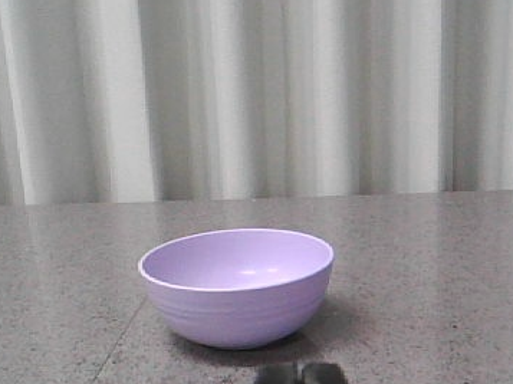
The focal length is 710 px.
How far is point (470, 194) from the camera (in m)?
0.872
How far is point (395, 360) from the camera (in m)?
0.452
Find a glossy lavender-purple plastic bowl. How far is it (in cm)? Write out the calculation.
Pixel: (246, 307)
Opposite edges: (148, 289), (325, 289)
Size in pixels = 325 - 148 = 177 px
Actual size ≈ 11.1 cm
Depth = focal length × actual size / size in pixels = 710 × 11.1 / 177 = 44.5 cm
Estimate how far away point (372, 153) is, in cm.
91.5
